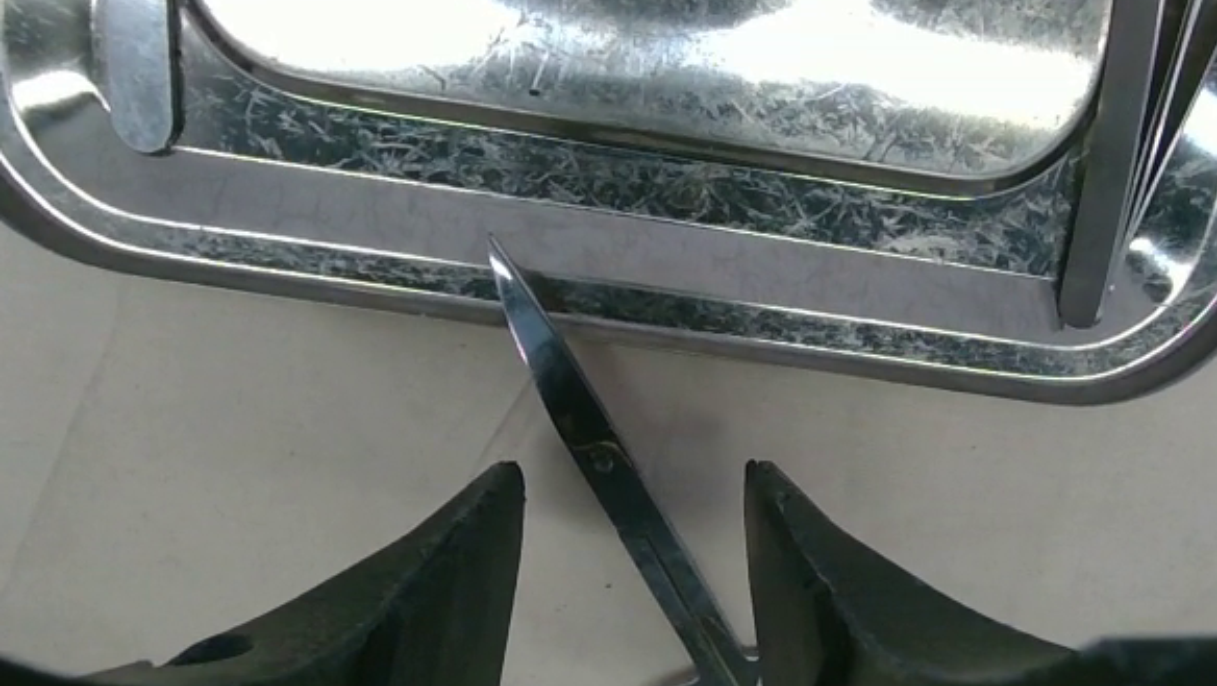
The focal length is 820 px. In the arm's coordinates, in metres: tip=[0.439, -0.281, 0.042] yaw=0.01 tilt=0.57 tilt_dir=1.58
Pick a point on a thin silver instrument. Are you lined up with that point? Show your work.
Thin silver instrument: at (724, 678)
Going straight down, the gripper lands at: (639, 433)
Offset right in the picture ≈ 0.019 m
Offset up in the picture ≈ -0.060 m
Picture right, in the arm's axes = (cos(yaw), sin(yaw)) = (cos(0.01), sin(0.01)) = (1.000, 0.010)
Picture up, in the arm's axes = (-sin(yaw), cos(yaw)) = (-0.010, 1.000)
Move = offset right × picture right + offset up × picture up = 0.019 × (1.000, 0.010) + (-0.060) × (-0.010, 1.000) = (0.020, -0.060) m
Target = tip + move = (0.439, -0.281) + (0.020, -0.060) = (0.459, -0.341) m
Distance to move = √(0.020² + (-0.060)²) = 0.063 m
Lined up (within 0.02 m)? 0.063 ≥ 0.02, so no
